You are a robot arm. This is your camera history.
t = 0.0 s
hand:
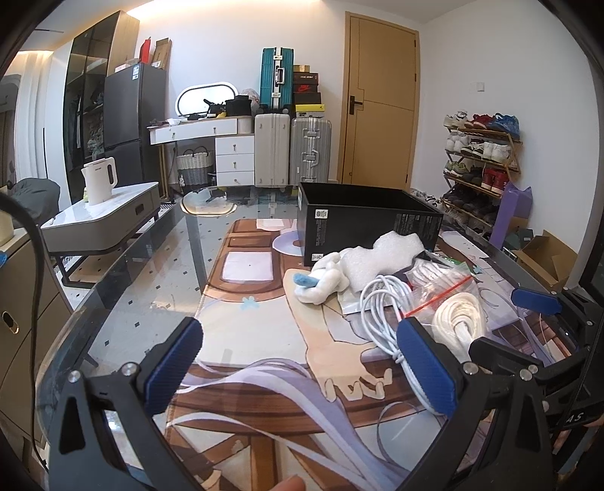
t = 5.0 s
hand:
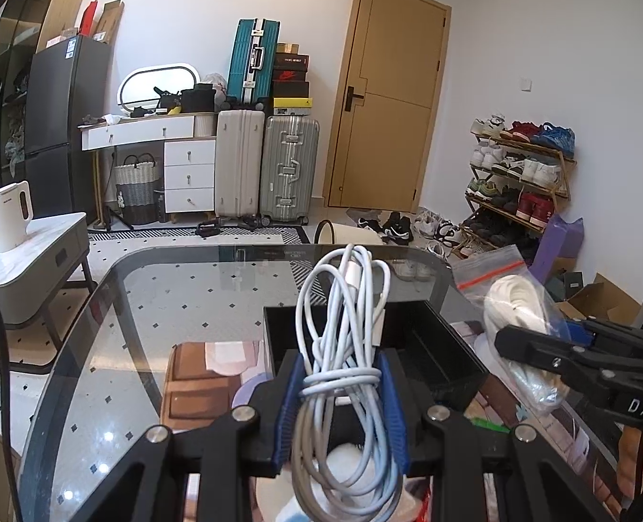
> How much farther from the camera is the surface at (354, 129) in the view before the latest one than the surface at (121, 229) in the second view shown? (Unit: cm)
50 cm.
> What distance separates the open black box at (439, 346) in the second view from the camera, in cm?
Approximately 27 cm.
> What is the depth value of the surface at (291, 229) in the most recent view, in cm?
Approximately 197 cm.
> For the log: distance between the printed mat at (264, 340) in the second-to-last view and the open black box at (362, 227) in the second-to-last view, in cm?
Approximately 16 cm.
